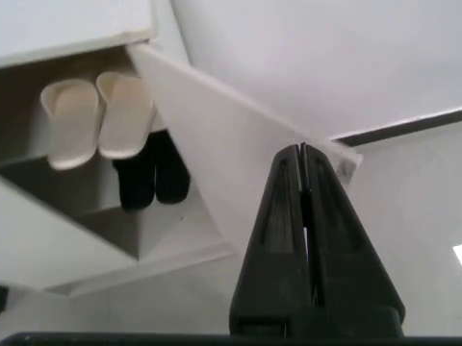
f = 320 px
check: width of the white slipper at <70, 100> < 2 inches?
No
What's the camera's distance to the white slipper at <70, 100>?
55 centimeters
